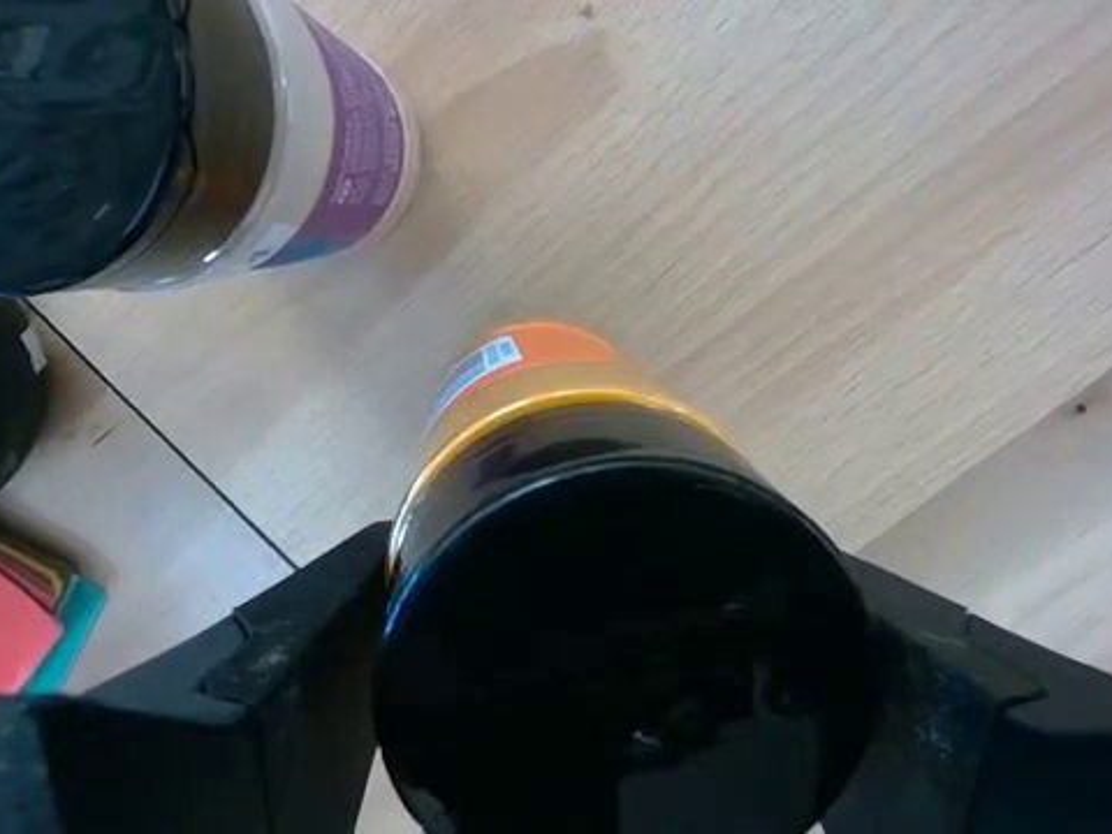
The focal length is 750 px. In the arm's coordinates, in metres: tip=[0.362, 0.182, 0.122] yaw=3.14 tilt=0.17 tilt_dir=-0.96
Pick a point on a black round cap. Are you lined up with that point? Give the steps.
Black round cap: at (615, 626)
Going straight down, the gripper lands at: (567, 553)
Offset right in the picture ≈ 0.005 m
Offset up in the picture ≈ 0.005 m, ignoring height (the point only appears below the landing spot because of the viewpoint)
Picture right, in the arm's axes = (cos(yaw), sin(yaw)) = (cos(3.14), sin(3.14)) = (-1.000, 0.002)
Picture up, in the arm's axes = (-sin(yaw), cos(yaw)) = (-0.002, -1.000)
Move = offset right × picture right + offset up × picture up = 0.005 × (-1.000, 0.002) + 0.005 × (-0.002, -1.000) = (-0.005, -0.005) m
Target = tip + move = (0.362, 0.182) + (-0.005, -0.005) = (0.357, 0.177) m
Distance to move = √((-0.005)² + (-0.005)²) = 0.007 m
Lined up (within 0.02 m)? 0.007 < 0.02, so yes
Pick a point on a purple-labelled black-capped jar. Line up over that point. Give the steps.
Purple-labelled black-capped jar: at (100, 128)
Going straight down, the gripper lands at: (567, 553)
Offset right in the picture ≈ -0.043 m
Offset up in the picture ≈ 0.054 m
Picture right, in the arm's axes = (cos(yaw), sin(yaw)) = (cos(3.14), sin(3.14)) = (-1.000, 0.002)
Picture up, in the arm's axes = (-sin(yaw), cos(yaw)) = (-0.002, -1.000)
Move = offset right × picture right + offset up × picture up = -0.043 × (-1.000, 0.002) + 0.054 × (-0.002, -1.000) = (0.043, -0.054) m
Target = tip + move = (0.362, 0.182) + (0.043, -0.054) = (0.405, 0.128) m
Distance to move = √(0.043² + (-0.054)²) = 0.069 m
Already lined up (within 0.02 m)? 0.069 ≥ 0.02, so no
